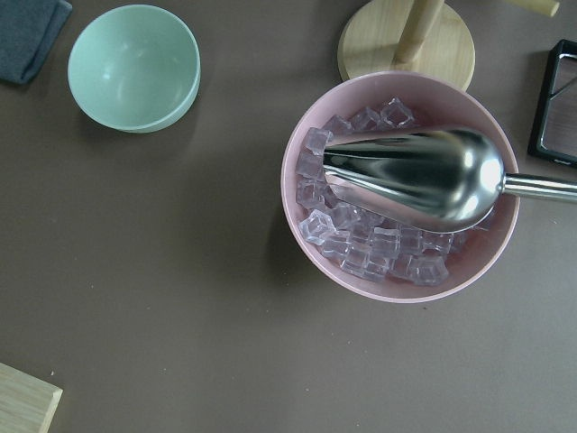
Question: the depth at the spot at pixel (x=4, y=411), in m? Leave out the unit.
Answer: 0.409

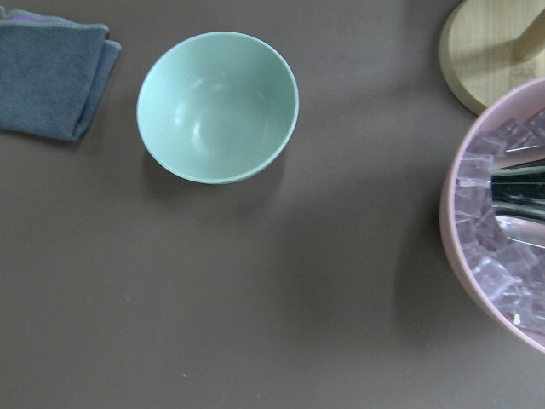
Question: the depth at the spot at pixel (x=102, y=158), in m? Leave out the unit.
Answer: 0.386

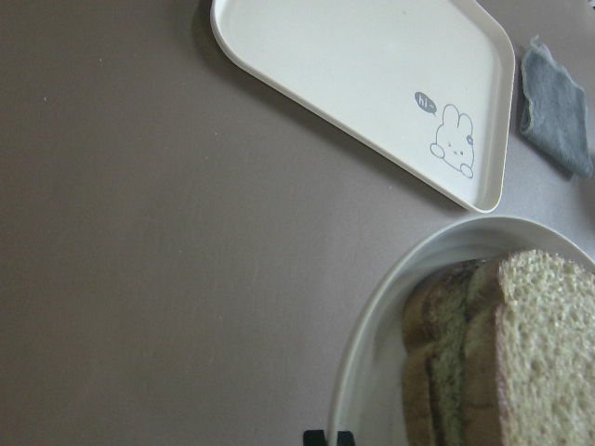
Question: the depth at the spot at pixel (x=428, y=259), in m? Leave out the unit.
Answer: 0.206

